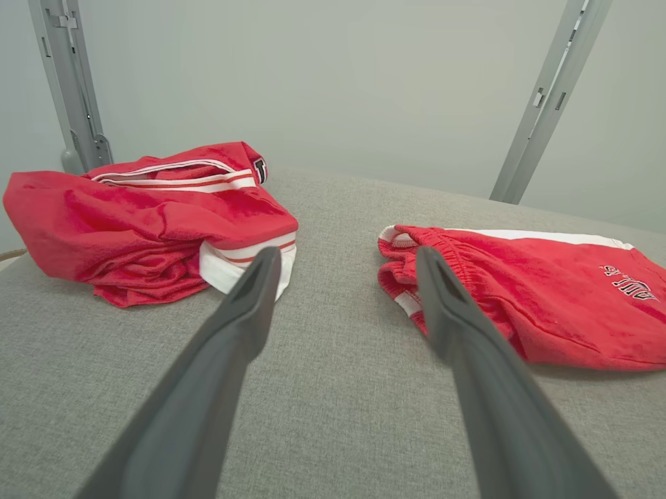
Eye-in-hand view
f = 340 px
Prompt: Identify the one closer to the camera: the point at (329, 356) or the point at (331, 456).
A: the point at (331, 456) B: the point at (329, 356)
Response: A: the point at (331, 456)

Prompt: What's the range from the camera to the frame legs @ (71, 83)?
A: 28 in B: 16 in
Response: A: 28 in

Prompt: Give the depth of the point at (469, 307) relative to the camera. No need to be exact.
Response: 3 in.

